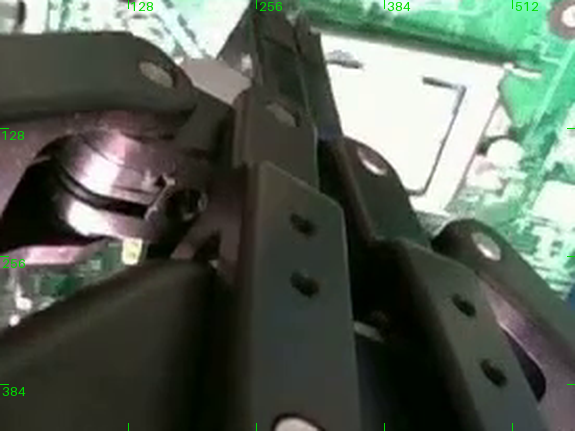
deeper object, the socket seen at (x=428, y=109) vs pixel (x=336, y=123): socket seen at (x=428, y=109)
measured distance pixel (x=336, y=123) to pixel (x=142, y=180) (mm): 41
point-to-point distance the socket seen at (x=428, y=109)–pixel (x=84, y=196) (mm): 116
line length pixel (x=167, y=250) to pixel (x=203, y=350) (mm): 41
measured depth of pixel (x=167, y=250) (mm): 122
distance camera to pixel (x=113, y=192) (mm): 118
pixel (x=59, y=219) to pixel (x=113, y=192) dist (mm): 9
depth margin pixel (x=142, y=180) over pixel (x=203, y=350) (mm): 36
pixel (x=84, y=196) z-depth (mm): 116
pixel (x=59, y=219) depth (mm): 115
